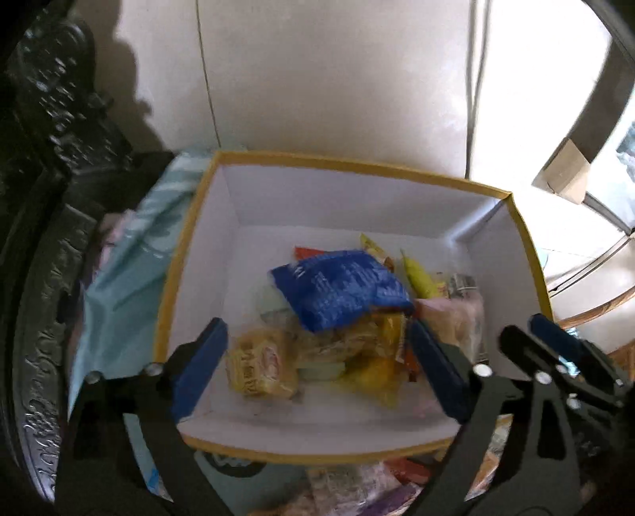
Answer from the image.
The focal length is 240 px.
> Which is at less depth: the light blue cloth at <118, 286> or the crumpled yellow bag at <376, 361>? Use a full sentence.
Of the light blue cloth at <118, 286> and the crumpled yellow bag at <376, 361>, the camera is closer to the crumpled yellow bag.
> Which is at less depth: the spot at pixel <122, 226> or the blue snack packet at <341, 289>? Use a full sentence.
Of the spot at pixel <122, 226> and the blue snack packet at <341, 289>, the camera is closer to the blue snack packet at <341, 289>.
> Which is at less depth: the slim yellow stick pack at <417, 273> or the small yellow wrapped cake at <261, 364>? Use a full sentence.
Of the slim yellow stick pack at <417, 273> and the small yellow wrapped cake at <261, 364>, the camera is closer to the small yellow wrapped cake.
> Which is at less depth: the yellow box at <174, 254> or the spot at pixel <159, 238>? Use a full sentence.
Of the yellow box at <174, 254> and the spot at pixel <159, 238>, the camera is closer to the yellow box at <174, 254>.
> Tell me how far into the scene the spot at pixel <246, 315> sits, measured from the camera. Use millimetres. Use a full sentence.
The spot at pixel <246, 315> is at a depth of 242mm.
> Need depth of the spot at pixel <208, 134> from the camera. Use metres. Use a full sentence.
Measured from the camera, the spot at pixel <208, 134> is 0.253m away.
